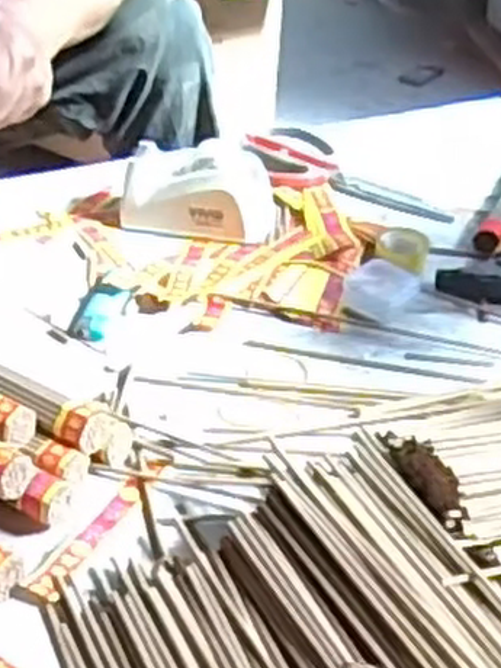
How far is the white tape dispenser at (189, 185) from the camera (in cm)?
81.0
